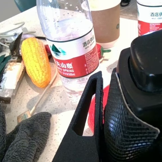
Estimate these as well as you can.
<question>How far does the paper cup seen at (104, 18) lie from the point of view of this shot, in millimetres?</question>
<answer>Close to 375 millimetres.</answer>
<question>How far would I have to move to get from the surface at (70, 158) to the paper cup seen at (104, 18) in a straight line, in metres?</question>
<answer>My estimate is 0.343 metres.</answer>
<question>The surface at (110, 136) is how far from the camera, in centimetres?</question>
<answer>Roughly 7.3 centimetres.</answer>
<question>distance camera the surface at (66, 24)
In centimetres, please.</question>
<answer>That's 22.4 centimetres.</answer>
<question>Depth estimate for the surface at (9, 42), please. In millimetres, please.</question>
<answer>520 millimetres or so.</answer>
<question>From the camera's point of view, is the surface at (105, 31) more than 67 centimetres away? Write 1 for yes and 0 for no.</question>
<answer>0</answer>
